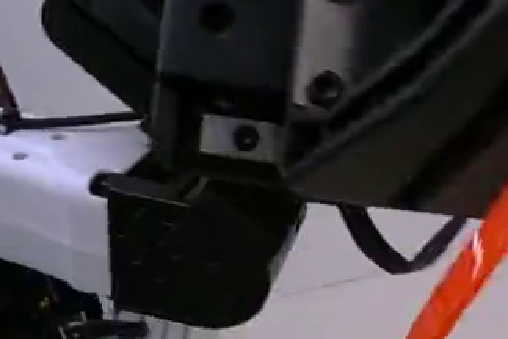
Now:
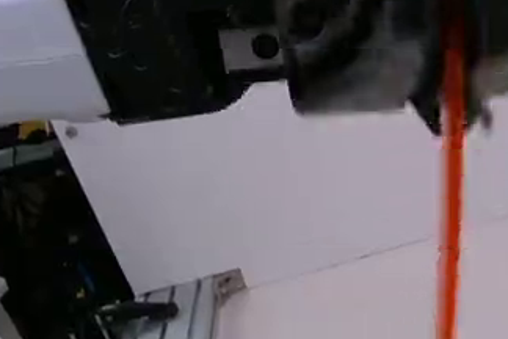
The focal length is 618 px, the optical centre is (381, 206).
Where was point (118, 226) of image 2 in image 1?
hidden
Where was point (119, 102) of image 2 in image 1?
moved
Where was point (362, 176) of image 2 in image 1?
hidden
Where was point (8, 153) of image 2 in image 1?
out of view
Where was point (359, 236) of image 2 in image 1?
[338, 262]
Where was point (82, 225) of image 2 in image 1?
hidden
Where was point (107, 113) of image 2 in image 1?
moved
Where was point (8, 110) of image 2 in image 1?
moved
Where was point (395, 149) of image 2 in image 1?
hidden
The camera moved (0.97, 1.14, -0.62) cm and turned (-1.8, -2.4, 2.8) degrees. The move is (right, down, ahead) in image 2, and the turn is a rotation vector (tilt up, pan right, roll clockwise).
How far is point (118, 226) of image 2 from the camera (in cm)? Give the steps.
In image 1: hidden, so can't triangulate
Depth ≈ 85.4 cm
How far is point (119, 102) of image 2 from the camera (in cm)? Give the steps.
In image 1: it moved, so can't triangulate
Depth ≈ 22.0 cm
